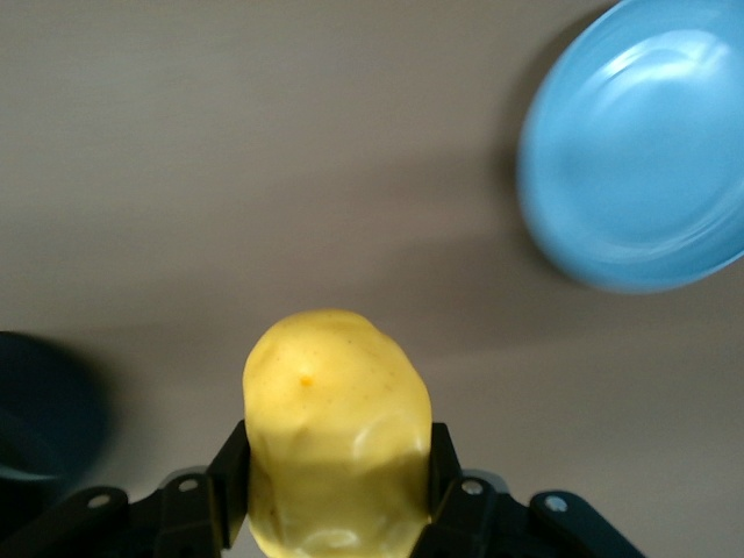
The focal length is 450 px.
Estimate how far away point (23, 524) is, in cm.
37.3
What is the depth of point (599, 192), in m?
0.319
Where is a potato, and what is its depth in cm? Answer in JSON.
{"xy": [340, 406], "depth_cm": 12.4}
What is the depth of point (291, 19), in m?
0.291
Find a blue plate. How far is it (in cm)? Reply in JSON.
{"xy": [631, 150], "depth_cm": 31.2}
